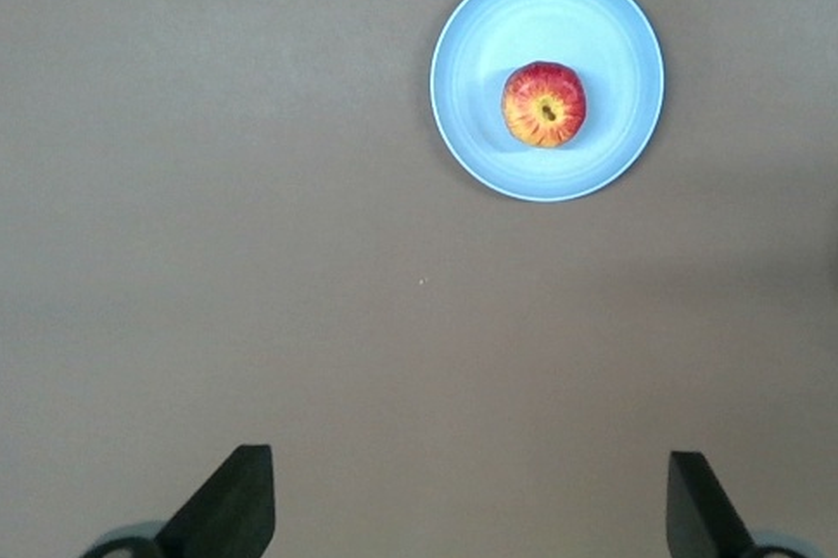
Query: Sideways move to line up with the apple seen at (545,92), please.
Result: 1.4 inches to the right.
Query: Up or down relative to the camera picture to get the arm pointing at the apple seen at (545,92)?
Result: Up.
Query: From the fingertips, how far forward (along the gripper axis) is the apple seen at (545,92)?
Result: Approx. 15.0 inches.
